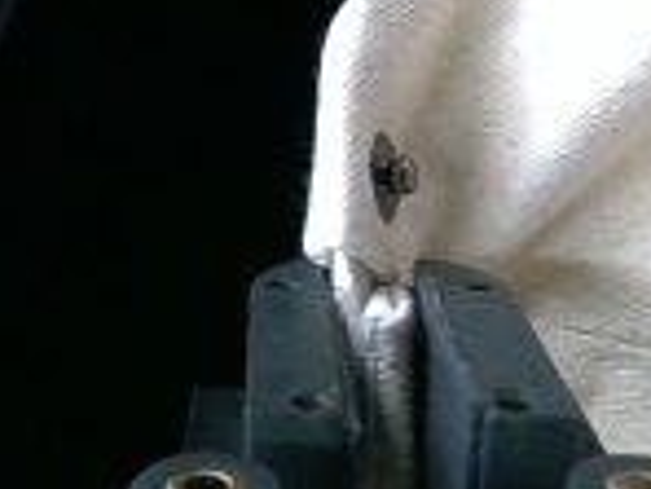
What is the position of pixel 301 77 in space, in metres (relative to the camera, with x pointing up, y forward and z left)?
(0.212, 1.228, 0.032)

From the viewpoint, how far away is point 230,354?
1.22 metres

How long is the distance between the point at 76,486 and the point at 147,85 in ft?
1.63

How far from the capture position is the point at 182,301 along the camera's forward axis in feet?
3.91

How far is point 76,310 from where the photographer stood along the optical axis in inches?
45.04

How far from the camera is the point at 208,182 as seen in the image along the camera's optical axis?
119.4 centimetres

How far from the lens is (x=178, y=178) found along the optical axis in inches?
46.41

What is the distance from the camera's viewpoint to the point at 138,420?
3.878 ft

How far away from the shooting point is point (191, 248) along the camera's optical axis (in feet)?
3.91

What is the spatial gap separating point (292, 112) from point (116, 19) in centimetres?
24.6

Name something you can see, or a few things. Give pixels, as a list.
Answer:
- small metal stud (384,165)

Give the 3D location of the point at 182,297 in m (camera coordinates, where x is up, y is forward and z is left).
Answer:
(-0.067, 1.192, 0.180)

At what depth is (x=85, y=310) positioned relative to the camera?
114.8cm
